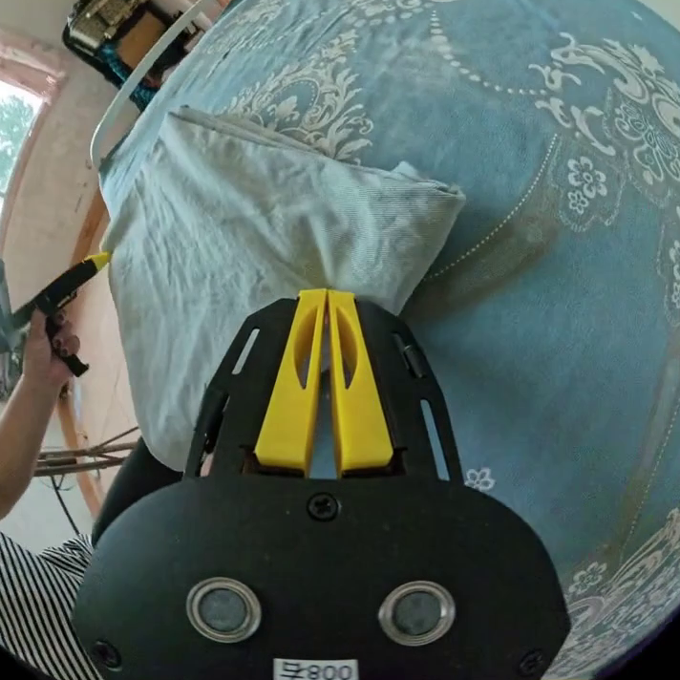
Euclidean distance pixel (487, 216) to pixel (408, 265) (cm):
8.4
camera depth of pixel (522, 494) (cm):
15.6
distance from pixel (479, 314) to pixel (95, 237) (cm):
342.2
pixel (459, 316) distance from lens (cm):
18.4
